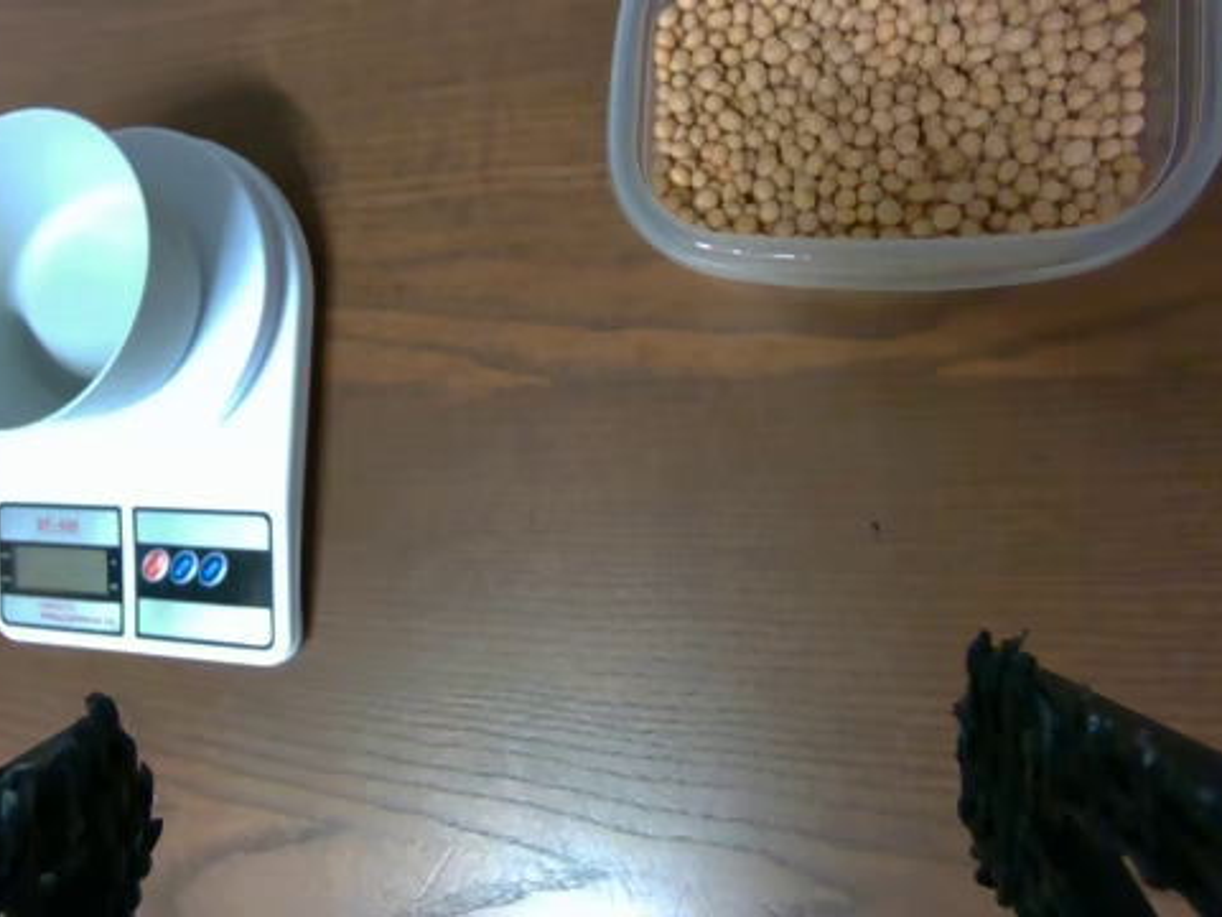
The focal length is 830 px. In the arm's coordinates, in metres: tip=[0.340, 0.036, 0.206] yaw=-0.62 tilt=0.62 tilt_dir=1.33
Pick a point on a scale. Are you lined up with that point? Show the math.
Scale: at (148, 495)
Going straight down, the gripper lands at: (677, 632)
Offset right in the image ≈ -0.216 m
Offset up in the image ≈ 0.052 m
Image right, in the arm's axes = (cos(yaw), sin(yaw)) = (cos(-0.62), sin(-0.62)) = (0.814, -0.581)
Image up, in the arm's axes = (-sin(yaw), cos(yaw)) = (0.581, 0.814)
Move = offset right × image right + offset up × image up = -0.216 × (0.814, -0.581) + 0.052 × (0.581, 0.814) = (-0.146, 0.168) m
Goal = tip + move = (0.340, 0.036) + (-0.146, 0.168) = (0.194, 0.204) m
Length of the move = √((-0.146)² + 0.168²) = 0.223 m
Lined up (within 0.02 m)? 0.223 ≥ 0.02, so no
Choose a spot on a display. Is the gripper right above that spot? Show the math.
Display: at (52, 569)
Going straight down, the gripper lands at: (677, 632)
Offset right in the image ≈ -0.267 m
Offset up in the image ≈ 0.022 m
Image right, in the arm's axes = (cos(yaw), sin(yaw)) = (cos(-0.62), sin(-0.62)) = (0.814, -0.581)
Image up, in the arm's axes = (-sin(yaw), cos(yaw)) = (0.581, 0.814)
Move = offset right × image right + offset up × image up = -0.267 × (0.814, -0.581) + 0.022 × (0.581, 0.814) = (-0.205, 0.173) m
Goal = tip + move = (0.340, 0.036) + (-0.205, 0.173) = (0.135, 0.209) m
Length of the move = √((-0.205)² + 0.173²) = 0.268 m
Lined up (within 0.02 m)? 0.268 ≥ 0.02, so no
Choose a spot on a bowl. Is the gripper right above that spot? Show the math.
Bowl: at (1205, 92)
Going straight down, the gripper lands at: (677, 632)
Offset right in the image ≈ 0.142 m
Offset up in the image ≈ 0.143 m
Image right, in the arm's axes = (cos(yaw), sin(yaw)) = (cos(-0.62), sin(-0.62)) = (0.814, -0.581)
Image up, in the arm's axes = (-sin(yaw), cos(yaw)) = (0.581, 0.814)
Move = offset right × image right + offset up × image up = 0.142 × (0.814, -0.581) + 0.143 × (0.581, 0.814) = (0.199, 0.034) m
Goal = tip + move = (0.340, 0.036) + (0.199, 0.034) = (0.539, 0.070) m
Length of the move = √(0.199² + 0.034²) = 0.202 m
Lined up (within 0.02 m)? 0.202 ≥ 0.02, so no
